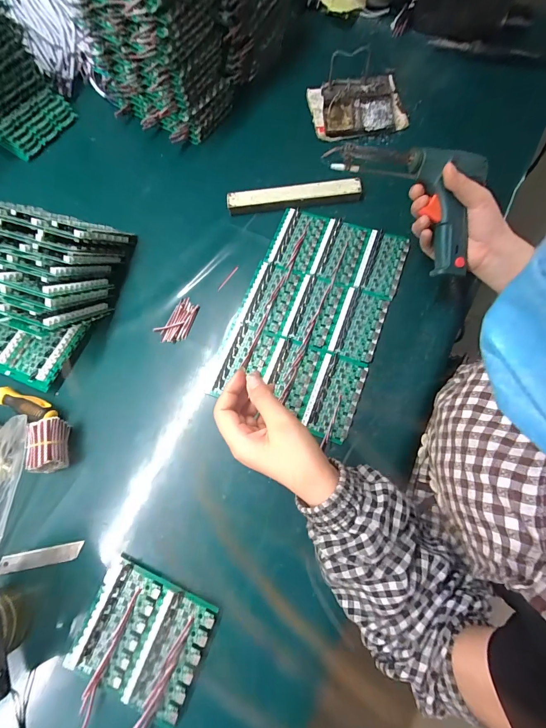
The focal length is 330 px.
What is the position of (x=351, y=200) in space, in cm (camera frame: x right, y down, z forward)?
(11.7, -24.5, 49.0)

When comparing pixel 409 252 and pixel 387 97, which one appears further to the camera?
pixel 387 97

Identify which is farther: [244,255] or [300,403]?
[244,255]

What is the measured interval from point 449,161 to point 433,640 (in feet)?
1.54

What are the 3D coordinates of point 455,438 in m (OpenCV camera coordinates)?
(0.163, 0.066, 0.292)

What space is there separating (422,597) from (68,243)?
53.4 centimetres

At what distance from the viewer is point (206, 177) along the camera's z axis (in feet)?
1.72

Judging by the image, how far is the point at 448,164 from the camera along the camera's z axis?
1.177 ft

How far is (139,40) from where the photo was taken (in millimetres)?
442

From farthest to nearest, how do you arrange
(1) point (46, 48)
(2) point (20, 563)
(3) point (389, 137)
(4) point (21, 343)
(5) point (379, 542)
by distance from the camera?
(1) point (46, 48) > (3) point (389, 137) > (4) point (21, 343) > (2) point (20, 563) > (5) point (379, 542)

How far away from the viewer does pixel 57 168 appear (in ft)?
1.80

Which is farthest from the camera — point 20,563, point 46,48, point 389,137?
point 46,48

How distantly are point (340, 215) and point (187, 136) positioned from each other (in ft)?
0.93

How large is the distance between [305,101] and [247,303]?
39.8 cm

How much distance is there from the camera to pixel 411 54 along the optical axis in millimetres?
561

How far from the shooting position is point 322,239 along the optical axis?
18.68 inches

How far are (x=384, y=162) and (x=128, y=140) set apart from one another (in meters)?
0.46

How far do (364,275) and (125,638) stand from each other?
49.9 cm

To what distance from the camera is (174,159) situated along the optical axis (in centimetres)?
53.2

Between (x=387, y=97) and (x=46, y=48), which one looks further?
(x=46, y=48)

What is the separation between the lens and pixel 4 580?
14.54 inches

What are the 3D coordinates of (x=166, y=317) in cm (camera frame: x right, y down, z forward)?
(-15.1, -6.6, 46.3)

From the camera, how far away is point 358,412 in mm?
403
